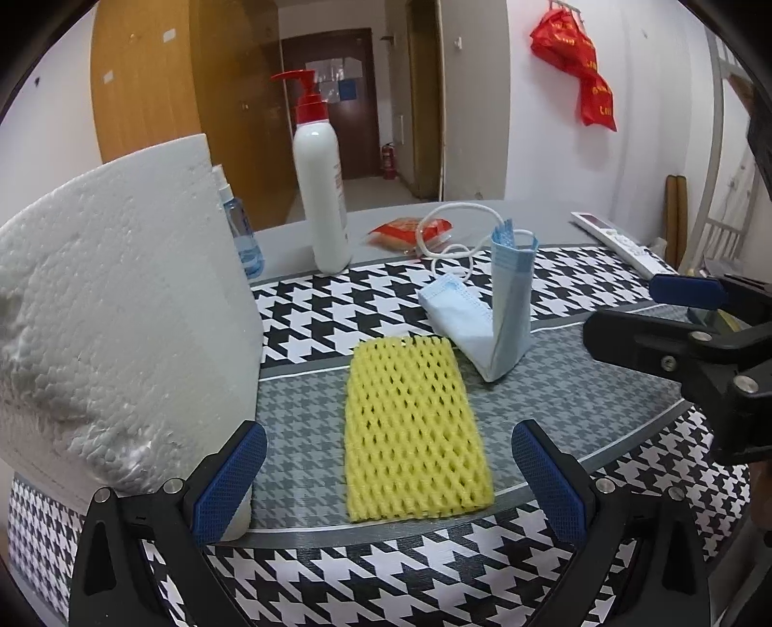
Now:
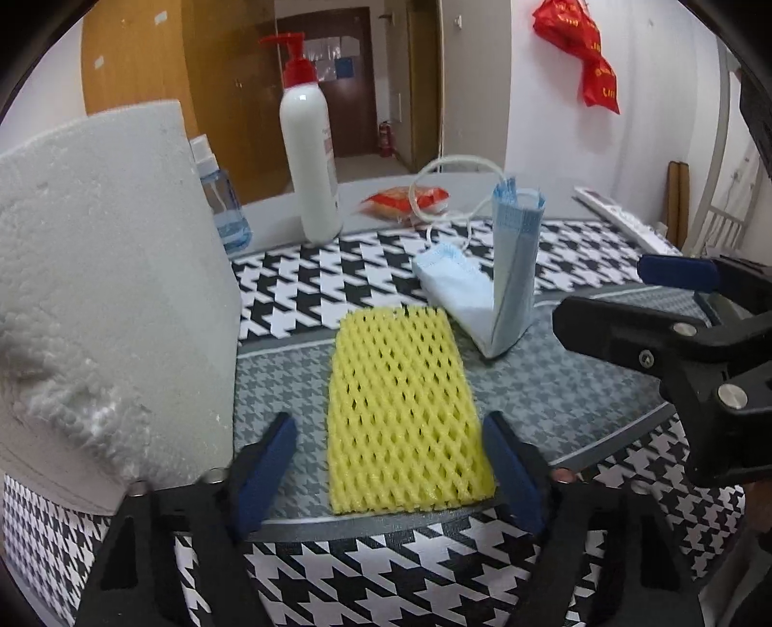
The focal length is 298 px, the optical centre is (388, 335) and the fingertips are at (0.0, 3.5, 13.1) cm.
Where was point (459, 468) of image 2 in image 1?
[462, 479]
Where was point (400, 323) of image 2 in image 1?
[408, 351]
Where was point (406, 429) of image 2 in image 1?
[415, 447]
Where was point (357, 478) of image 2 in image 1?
[372, 489]
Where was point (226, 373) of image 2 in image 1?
[247, 396]
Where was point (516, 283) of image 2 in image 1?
[512, 315]
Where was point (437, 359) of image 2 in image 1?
[442, 384]
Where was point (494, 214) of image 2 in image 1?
[493, 251]
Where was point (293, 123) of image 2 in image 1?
[306, 159]
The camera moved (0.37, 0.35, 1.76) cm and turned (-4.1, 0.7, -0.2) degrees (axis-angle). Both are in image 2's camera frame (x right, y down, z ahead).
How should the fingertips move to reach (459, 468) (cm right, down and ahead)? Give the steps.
In image 1: (462, 479)
Lens distortion: too large to triangulate
Depth ≈ 11.6 cm
Right of the camera ≈ 3.0 cm
Down from the camera ≈ 5.7 cm
From the fingertips = (right, down, depth) - fingertips = (3.0, 5.7, 11.6) - (0.0, 3.5, 13.1) = (3.0, 2.2, -1.5) cm
Between the fingers? maybe
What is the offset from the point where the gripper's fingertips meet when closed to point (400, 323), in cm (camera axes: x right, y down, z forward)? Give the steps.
In image 1: (408, 351)
Lens distortion: small
With the camera's turn undone = (408, 351) rotated by (4.1, -0.7, 0.2) degrees = (404, 330)
Parallax in y = 330 - 323 = 7 px, too small to triangulate
Depth ≈ 17.0 cm
Right of the camera = (x - centre x) × depth / focal length = (400 - 388) × 17.0 / 298 = 0.7 cm
Down from the camera = (y - centre y) × depth / focal length = (323 - 335) × 17.0 / 298 = -0.7 cm
From the fingertips = (right, down, depth) - fingertips = (0.7, -0.7, 17.0) - (0.0, 3.5, 13.1) = (0.7, -4.2, 3.9) cm
Between the fingers? no
